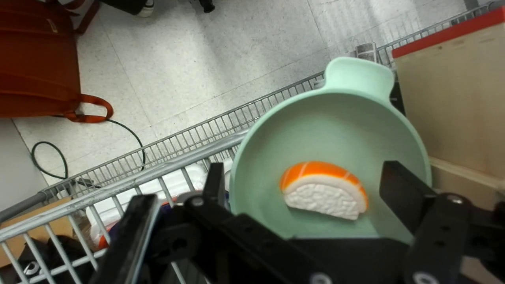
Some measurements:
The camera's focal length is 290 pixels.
**Question:** Jaw opening for the orange-edged slice?
A. 0.7cm
B. 3.4cm
C. 1.5cm
**Answer:** B

**Question:** What is the longest dimension of the orange-edged slice?
A. 9.3cm
B. 5.6cm
**Answer:** B

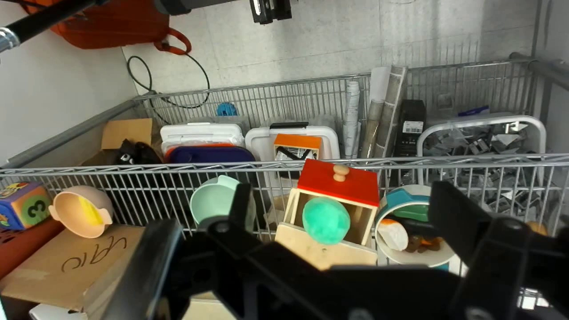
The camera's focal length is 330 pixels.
**Question:** Jaw opening for the round pale green vessel?
A. 6.5cm
B. 10.7cm
C. 17.5cm
D. 4.0cm
**Answer:** A

